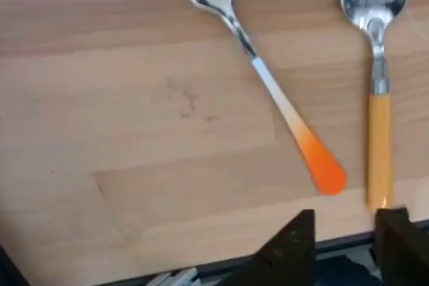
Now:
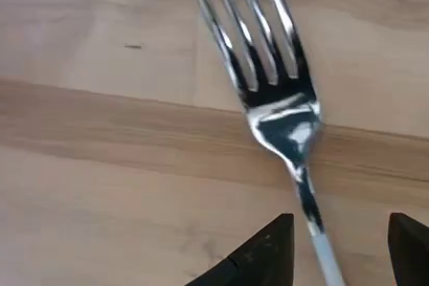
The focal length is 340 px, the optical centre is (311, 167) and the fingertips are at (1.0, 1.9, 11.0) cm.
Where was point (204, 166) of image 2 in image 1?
[163, 34]
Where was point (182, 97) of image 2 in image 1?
out of view
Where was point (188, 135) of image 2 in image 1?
[143, 13]
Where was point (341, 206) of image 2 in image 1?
[263, 37]
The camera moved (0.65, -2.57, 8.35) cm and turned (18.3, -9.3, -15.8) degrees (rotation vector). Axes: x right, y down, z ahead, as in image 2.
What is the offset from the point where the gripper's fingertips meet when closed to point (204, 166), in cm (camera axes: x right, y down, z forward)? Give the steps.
Same point in image 1: (163, 34)
Lens distortion: small
Corrected for the turn = (163, 34) rotated by (-18.3, 9.3, 15.8) degrees = (255, 128)
Disparity in x = 255 − 204 = 51 px
Pixels from centre = 255 − 311 = -56 px
Depth = (focal length × move right − pixels from centre × move ahead) ÷ disparity = (340 × 0.65 − (-56) × 8.35) ÷ 51 = (221 − (-467.6)) ÷ 51 = 688.6 ÷ 51 = 13.5 cm
Right of the camera = (x − centre x) × depth ÷ focal length = (204 − 311) × 13.5 ÷ 340 = -4.2 cm
Down from the camera = (y − centre y) × depth ÷ focal length = (166 − 167) × 13.5 ÷ 340 = 0.0 cm
Offset = (right, down, depth) − fingertips = (-4.2, 0.0, 13.5) − (1.0, 1.9, 11.0) = (-5.2, -1.9, 2.5) cm
Is that point where the fingertips would close? no
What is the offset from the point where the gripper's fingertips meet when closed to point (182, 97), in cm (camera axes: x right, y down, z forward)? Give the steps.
Same point in image 1: out of view, so can't triangulate
Estimated depth ≈ 12.9 cm
Right of the camera = (x − centre x) × depth ÷ focal length = (182 − 311) × 12.9 ÷ 340 = -4.9 cm
Down from the camera = (y − centre y) × depth ÷ focal length = (97 − 167) × 12.9 ÷ 340 = -2.7 cm
Offset = (right, down, depth) − fingertips = (-4.9, -2.7, 12.9) − (1.0, 1.9, 11.0) = (-5.9, -4.6, 1.9) cm
Is that point where the fingertips would close? no
